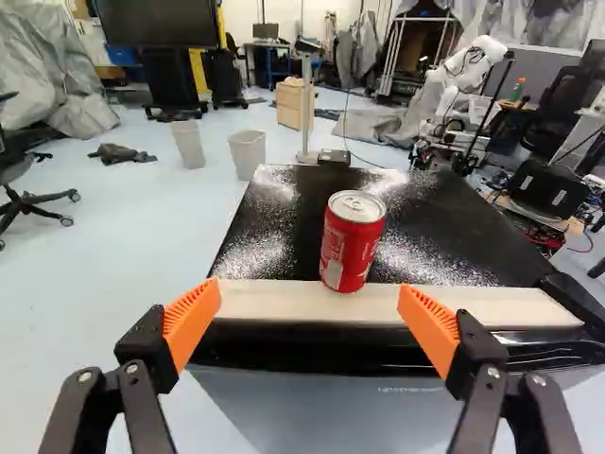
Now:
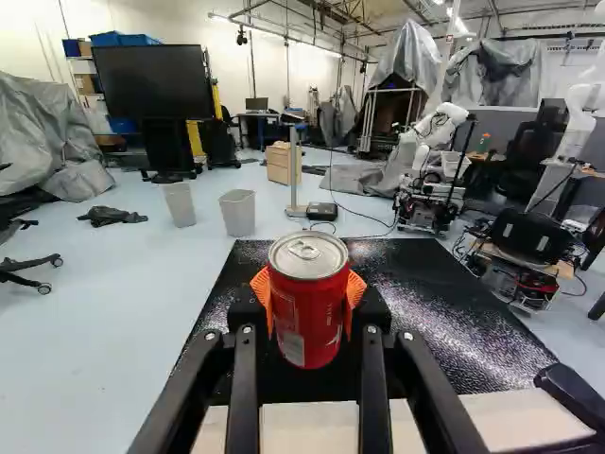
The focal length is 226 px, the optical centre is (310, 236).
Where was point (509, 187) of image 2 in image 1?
[535, 141]
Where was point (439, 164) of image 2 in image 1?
[465, 110]
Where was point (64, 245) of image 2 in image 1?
[79, 181]
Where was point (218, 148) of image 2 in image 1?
[224, 85]
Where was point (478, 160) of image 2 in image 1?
[509, 108]
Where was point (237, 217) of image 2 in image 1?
[248, 159]
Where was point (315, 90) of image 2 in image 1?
[333, 15]
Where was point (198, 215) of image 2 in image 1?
[207, 157]
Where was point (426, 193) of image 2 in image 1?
[447, 142]
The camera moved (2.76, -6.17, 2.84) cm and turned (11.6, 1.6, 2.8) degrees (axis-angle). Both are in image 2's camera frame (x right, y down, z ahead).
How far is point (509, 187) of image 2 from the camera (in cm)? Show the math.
Match in image 1: (535, 141)
Lens distortion: too large to triangulate
Estimated depth: about 201.0 cm
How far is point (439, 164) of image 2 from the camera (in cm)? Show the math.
Match in image 1: (465, 110)
Lens distortion: small
Corrected for the turn = (465, 110) rotated by (-11.6, -1.6, -2.8) degrees = (439, 160)
Parallax in y = 160 - 164 = -4 px, too small to triangulate
Estimated depth: about 230.4 cm
